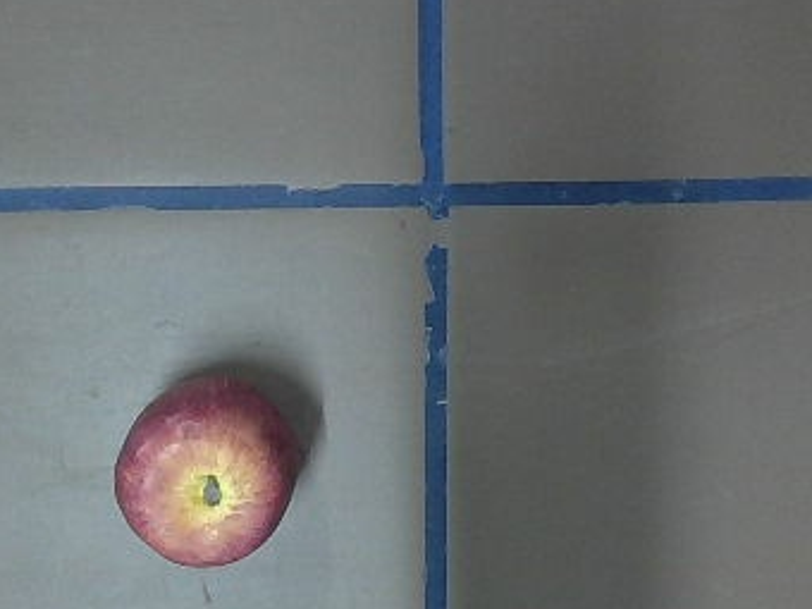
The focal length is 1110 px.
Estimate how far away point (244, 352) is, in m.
0.489
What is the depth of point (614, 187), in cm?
47.3
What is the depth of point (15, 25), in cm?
46.3
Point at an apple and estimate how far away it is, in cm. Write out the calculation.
Pixel: (208, 457)
Edge pixels: (141, 537), (273, 406)
Span in the image = sqrt((273 - 141)^2 + (537 - 406)^2) = 186 px
Actual span: about 7.4 cm
Distance from the camera = focal length * actual span / span in the image = 1110 * 7.4 / 186 = 44.2 cm
